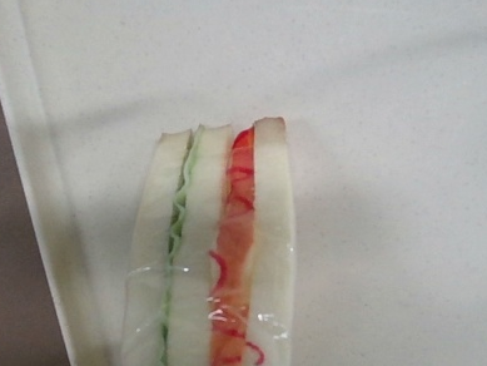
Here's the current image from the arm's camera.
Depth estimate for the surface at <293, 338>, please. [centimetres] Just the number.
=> 19.3
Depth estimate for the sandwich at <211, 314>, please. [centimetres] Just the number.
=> 12.4
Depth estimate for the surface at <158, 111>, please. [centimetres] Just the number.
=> 18.9
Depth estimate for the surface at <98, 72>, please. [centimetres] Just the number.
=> 18.9
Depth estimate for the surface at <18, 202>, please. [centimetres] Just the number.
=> 20.0
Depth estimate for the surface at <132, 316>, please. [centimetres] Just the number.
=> 13.2
